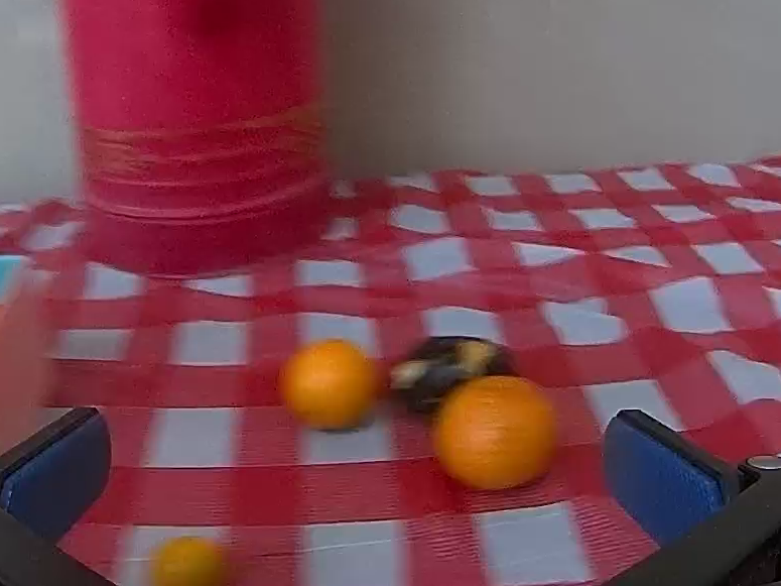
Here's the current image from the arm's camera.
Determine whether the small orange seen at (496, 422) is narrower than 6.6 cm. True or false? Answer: True
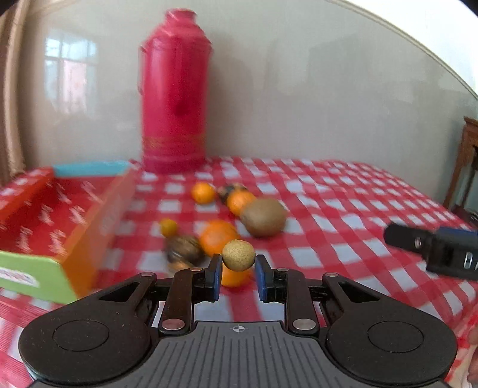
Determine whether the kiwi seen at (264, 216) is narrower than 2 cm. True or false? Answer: False
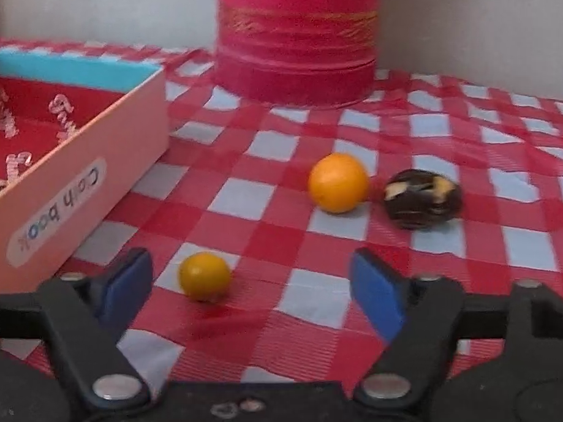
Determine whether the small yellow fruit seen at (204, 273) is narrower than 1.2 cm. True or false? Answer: False
